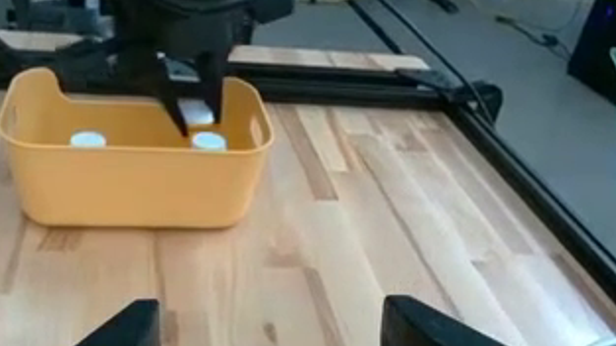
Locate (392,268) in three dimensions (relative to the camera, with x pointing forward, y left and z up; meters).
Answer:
(0.500, -0.063, -0.073)

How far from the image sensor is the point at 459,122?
29.92 inches

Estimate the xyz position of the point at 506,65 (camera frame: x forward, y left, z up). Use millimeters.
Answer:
(3708, -1064, 575)

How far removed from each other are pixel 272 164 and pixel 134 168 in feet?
0.630

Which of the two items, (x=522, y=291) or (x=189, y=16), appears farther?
(x=522, y=291)

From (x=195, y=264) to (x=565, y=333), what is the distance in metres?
0.266

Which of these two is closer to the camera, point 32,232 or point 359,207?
point 32,232

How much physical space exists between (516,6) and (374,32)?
1665 mm

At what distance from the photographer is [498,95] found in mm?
797

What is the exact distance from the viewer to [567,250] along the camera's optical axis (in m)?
0.566

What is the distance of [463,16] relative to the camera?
14.634 feet

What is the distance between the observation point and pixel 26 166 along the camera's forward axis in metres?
0.426

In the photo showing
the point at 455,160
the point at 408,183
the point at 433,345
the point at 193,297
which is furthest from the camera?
the point at 455,160

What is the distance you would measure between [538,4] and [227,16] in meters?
4.771

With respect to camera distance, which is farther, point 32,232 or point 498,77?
point 498,77

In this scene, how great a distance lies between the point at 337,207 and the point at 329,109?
0.689 ft

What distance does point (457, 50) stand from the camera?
12.593 feet

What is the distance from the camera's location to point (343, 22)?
3.750 m

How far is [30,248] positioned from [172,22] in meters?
0.190

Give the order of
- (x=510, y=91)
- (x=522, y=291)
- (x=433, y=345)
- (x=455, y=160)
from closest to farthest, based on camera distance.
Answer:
(x=433, y=345) → (x=522, y=291) → (x=455, y=160) → (x=510, y=91)

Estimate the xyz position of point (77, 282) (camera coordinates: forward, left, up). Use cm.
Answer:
(42.0, 15.7, -7.4)

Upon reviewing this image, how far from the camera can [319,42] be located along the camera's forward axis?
3380 mm

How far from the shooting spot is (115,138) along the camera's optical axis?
55.7 cm
